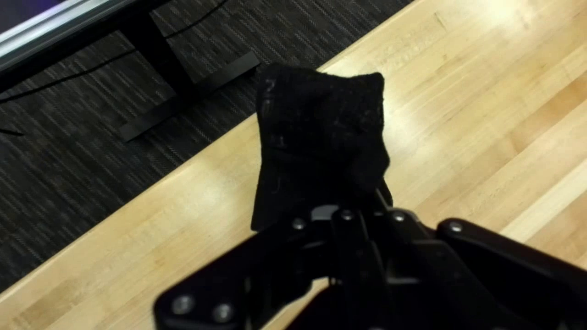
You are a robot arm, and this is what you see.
Prompt: Along the viewing direction, how far away is point 24,186? No need to be exact.
Response: 123cm

Prompt: How much extra depth does point 71,173 have over point 124,207? No need to be exact.
Response: 90cm

Prompt: Distance from camera to point 506,213 minus distance to point 281,104: what is it? No need to be exact.
Response: 20cm

Prompt: Range to point 469,166? No need to be exact.
Response: 37cm

Prompt: Estimate depth: point 202,60. No need to be exact.
Response: 130cm

Prompt: From point 124,207, how far is point 281,104? No need to be exact.
Response: 25cm

